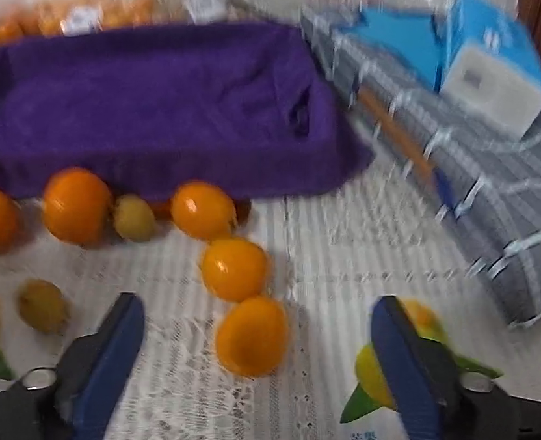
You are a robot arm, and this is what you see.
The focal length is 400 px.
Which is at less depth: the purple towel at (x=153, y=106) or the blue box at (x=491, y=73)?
The blue box
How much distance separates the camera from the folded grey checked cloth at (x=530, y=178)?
25.1 centimeters
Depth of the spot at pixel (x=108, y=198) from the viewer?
21.6 centimeters
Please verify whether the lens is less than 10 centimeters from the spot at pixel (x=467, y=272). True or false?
False
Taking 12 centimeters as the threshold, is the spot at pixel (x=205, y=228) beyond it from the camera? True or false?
True
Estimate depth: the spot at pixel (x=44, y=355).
17.3 centimeters
